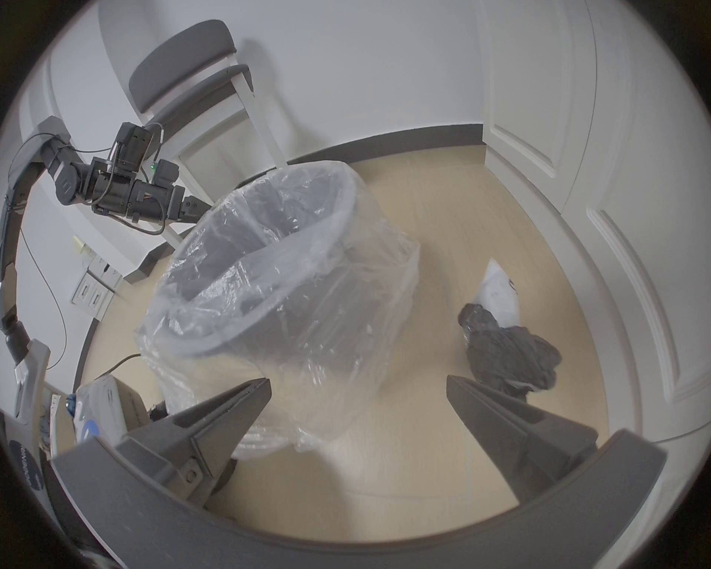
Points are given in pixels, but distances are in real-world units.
Between pixel <412, 129> and pixel <223, 159>, the distance is 86 cm.
As for pixel <333, 146> and pixel <255, 317>, the farther away is pixel <333, 146>.
The vector from pixel <333, 146> to pixel <414, 116> has a length of 35 cm.
Pixel <352, 180> sits 14 cm from the camera.
The distance separating pixel <498, 323> and pixel <352, 180> is roughly 23 cm.
Along the camera's viewing axis, pixel <414, 116> is 56 cm out.
Seen from the camera, pixel <223, 159> lies at a depth of 70 cm.
